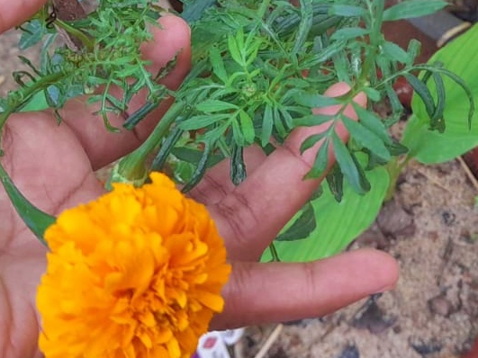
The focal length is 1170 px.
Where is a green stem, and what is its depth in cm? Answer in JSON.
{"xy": [6, 181], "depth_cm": 38.3}
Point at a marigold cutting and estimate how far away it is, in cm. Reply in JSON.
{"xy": [129, 286], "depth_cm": 34.1}
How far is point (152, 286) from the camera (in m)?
0.343
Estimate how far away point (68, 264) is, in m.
0.338
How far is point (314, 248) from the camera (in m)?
0.551
